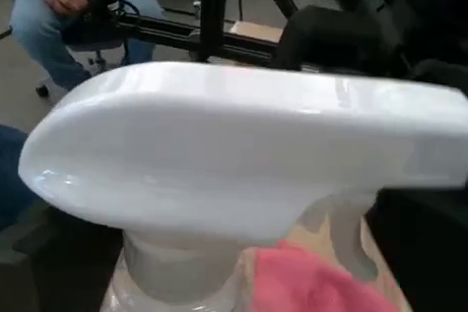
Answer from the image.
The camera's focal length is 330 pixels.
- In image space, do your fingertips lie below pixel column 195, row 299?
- No.
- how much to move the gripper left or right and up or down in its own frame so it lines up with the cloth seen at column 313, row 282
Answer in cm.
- To center the cloth seen at column 313, row 282 on the tool axis, the gripper moves 7.3cm right and 17.5cm down.
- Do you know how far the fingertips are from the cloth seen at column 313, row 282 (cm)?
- The separation between the fingertips and the cloth seen at column 313, row 282 measures 23.1cm.
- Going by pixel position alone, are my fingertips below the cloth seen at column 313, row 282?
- No.
